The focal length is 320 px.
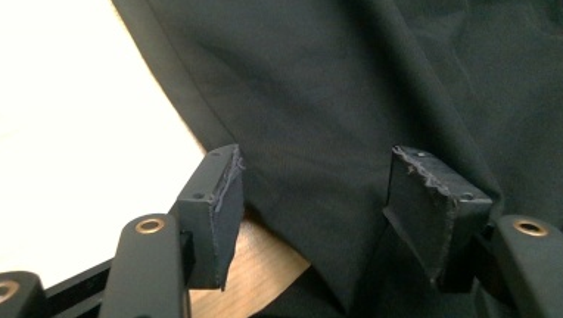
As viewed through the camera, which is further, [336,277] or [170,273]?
[336,277]

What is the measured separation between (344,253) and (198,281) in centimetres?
5.3

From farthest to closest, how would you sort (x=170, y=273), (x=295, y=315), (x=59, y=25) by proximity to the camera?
(x=59, y=25) → (x=295, y=315) → (x=170, y=273)

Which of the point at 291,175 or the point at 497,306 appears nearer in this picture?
the point at 497,306

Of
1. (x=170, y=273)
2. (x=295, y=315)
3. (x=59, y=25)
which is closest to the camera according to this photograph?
(x=170, y=273)

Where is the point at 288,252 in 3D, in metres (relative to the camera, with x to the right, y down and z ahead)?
(0.002, 0.031, 0.106)

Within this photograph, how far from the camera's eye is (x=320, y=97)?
146 mm

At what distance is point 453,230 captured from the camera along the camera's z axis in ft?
0.24

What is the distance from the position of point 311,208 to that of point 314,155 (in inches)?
0.94

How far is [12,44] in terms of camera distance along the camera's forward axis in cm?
12.8

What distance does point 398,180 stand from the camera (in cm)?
9.9

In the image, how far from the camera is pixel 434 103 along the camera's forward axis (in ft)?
0.50

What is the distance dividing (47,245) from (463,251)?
0.12m

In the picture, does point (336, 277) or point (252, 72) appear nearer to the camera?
point (336, 277)

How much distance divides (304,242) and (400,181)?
0.122 feet

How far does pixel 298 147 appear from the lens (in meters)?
0.13

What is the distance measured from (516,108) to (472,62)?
0.04 m

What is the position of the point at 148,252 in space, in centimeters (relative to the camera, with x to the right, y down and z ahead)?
(-2.5, 1.8, 6.0)

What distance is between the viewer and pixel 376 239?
0.378 feet

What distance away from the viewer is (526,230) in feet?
0.21

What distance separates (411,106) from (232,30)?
3.68 inches

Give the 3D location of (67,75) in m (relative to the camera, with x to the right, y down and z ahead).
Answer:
(-0.086, -0.033, 0.129)

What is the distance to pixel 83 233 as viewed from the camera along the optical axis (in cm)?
11.0
